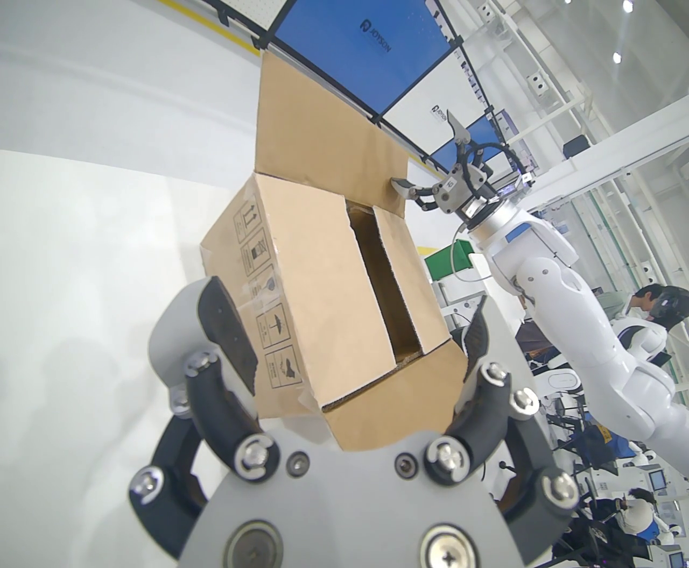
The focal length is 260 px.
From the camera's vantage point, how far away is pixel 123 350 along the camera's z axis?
0.253 metres

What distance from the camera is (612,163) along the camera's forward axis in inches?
151.22

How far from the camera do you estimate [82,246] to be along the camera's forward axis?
0.842 ft

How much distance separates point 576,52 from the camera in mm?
3898

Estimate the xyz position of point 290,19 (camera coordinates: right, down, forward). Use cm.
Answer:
(-45.9, -196.0, 178.0)

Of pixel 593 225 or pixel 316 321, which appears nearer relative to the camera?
pixel 316 321

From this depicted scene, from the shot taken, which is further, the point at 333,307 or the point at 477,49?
the point at 477,49

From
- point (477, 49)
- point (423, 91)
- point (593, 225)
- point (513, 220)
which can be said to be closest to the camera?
point (513, 220)

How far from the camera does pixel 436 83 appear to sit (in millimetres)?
2604

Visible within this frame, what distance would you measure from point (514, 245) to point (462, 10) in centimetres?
581.6

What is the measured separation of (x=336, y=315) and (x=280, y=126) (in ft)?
0.640

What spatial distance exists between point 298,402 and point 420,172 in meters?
3.887

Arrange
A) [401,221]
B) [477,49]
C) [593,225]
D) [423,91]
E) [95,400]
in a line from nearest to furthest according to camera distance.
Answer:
[95,400] → [401,221] → [423,91] → [477,49] → [593,225]

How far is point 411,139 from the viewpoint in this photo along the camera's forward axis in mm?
3370

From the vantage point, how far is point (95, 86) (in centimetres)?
91.4

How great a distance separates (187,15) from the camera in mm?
1427

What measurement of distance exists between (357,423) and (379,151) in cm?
33.8

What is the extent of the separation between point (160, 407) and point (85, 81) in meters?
1.399

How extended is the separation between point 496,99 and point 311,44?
4213 millimetres

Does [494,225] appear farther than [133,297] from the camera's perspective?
Yes

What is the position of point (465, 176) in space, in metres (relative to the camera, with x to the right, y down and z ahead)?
(0.157, -0.149, 0.350)

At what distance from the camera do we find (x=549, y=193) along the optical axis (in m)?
4.591

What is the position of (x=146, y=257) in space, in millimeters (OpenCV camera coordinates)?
(-247, -32, 300)
